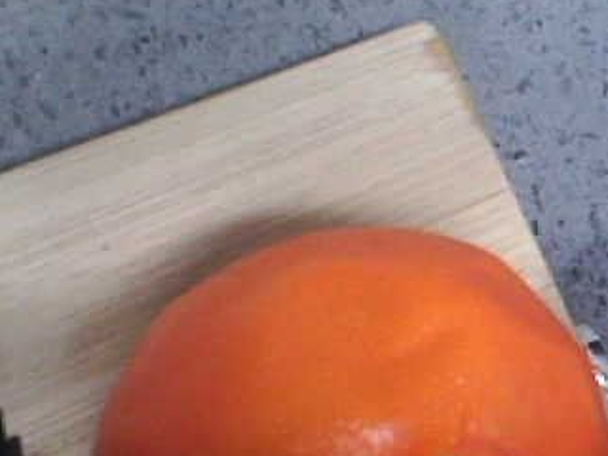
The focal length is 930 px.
Operator: Give an estimate of the distance between the surface at <23, 301> and the surface at <12, 377>.
Robot: 12 millimeters
Operator: Estimate how far the surface at <202, 52> lies from the surface at <599, 215> in the physical scene.
Robot: 84 millimeters
Operator: For this image, determine the depth of the surface at <553, 386>.
Robot: 108 millimeters
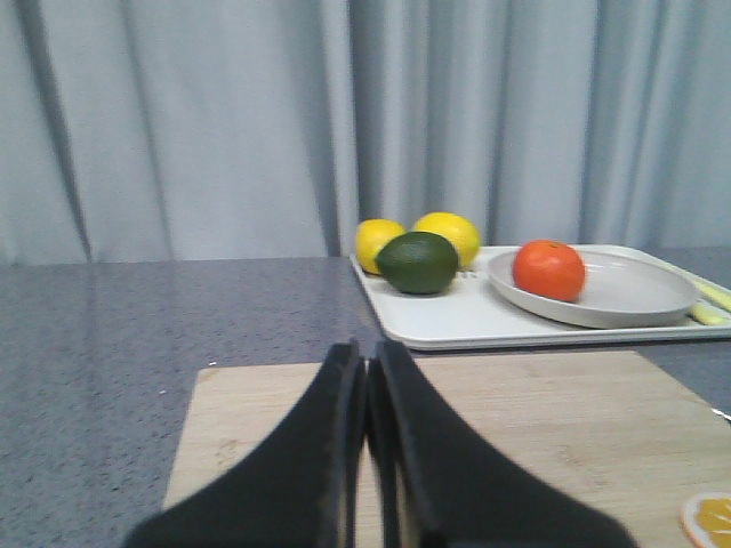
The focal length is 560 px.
Operator: Give an estimate of the distance between the surface at <59, 252> and the surface at <553, 348>.
Robot: 546 millimeters
Operator: Estimate how far the surface at <556, 155> lies from the surface at <601, 194> in the physical scene.
Robot: 95 millimeters
Operator: For this image, determine the depth of the surface at <601, 194>.
Robot: 786 millimeters
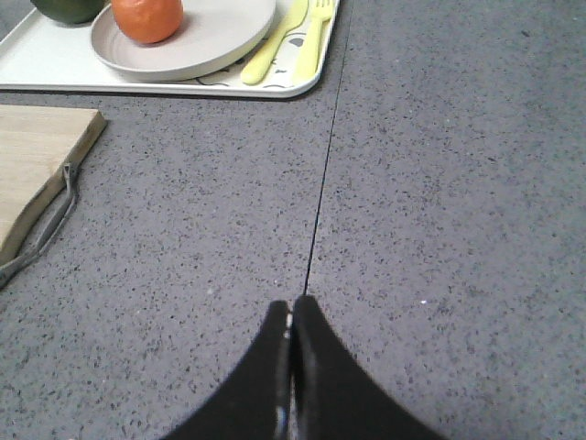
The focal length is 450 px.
Operator: Give an estimate of the distance between the surface at <542, 196> and the surface at <338, 104>.
Robot: 182 millimeters
Operator: Estimate how far the surface at <303, 258> lies from the surface at <349, 217> in the physical scene.
Robot: 47 millimeters
Operator: For this image, determine the depth of the surface at <349, 217>.
Robot: 326 millimeters
